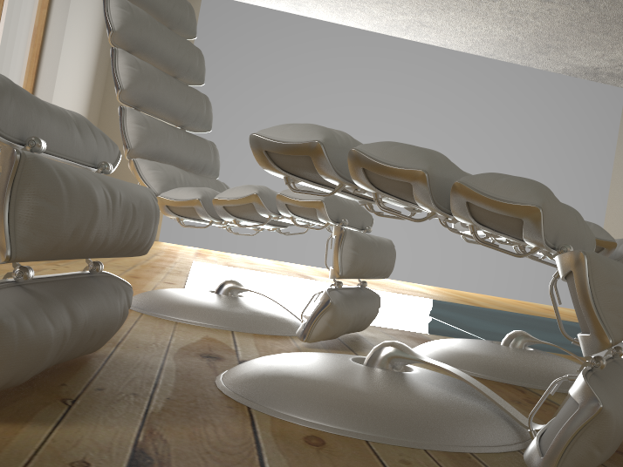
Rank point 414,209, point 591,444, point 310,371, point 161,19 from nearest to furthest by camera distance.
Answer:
point 591,444, point 310,371, point 414,209, point 161,19

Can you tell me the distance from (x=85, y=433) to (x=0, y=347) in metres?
0.13

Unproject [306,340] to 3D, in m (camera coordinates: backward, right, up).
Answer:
(-1.85, -0.01, -0.25)

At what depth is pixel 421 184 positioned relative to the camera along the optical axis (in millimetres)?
1032

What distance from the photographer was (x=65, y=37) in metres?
5.41

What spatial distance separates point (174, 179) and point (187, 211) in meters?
0.12

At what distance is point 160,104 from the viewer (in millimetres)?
2211

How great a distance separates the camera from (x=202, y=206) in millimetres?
1957

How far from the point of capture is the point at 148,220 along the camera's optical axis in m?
1.24

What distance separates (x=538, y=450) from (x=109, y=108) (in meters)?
7.02

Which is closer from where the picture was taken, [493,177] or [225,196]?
[493,177]

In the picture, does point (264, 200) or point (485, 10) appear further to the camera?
point (485, 10)

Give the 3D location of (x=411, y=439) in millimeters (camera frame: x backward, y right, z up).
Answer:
(-1061, 138, -284)

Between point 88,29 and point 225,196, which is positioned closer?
point 225,196

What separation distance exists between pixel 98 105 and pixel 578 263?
22.5 ft

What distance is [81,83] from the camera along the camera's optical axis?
6.28 meters

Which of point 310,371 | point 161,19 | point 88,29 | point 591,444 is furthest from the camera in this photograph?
point 88,29

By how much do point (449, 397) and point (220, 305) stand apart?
97 centimetres

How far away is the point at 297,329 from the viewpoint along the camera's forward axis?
2.08 m

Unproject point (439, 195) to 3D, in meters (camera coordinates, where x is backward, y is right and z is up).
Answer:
(-1.08, 0.18, 0.05)

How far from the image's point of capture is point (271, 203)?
6.52ft

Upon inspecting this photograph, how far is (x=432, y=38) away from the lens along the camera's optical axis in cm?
764

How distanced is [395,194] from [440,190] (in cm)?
8
